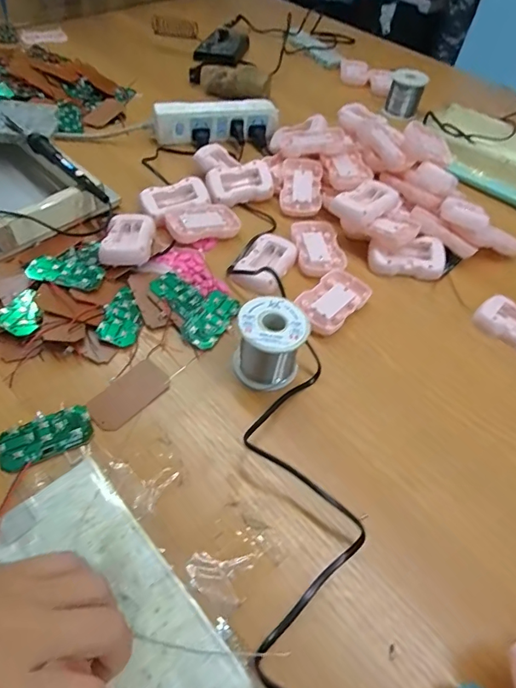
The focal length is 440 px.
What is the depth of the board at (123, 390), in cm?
39.3
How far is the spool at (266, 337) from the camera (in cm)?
40.2
